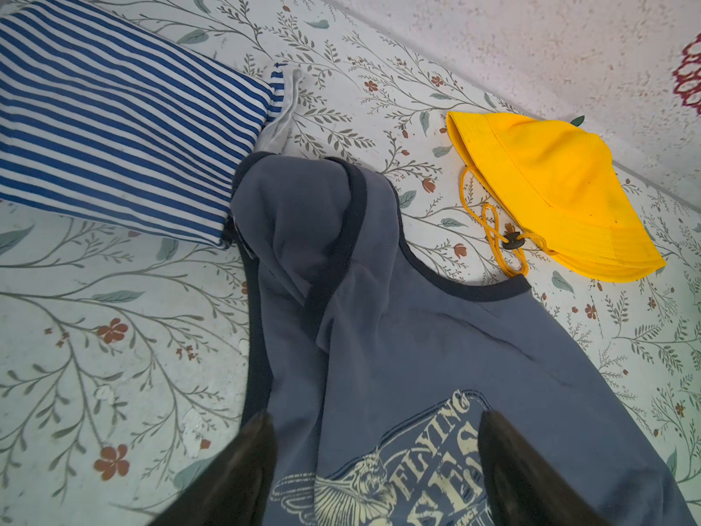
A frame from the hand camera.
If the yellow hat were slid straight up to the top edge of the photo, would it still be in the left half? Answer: no
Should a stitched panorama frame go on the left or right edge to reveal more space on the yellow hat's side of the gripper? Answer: right
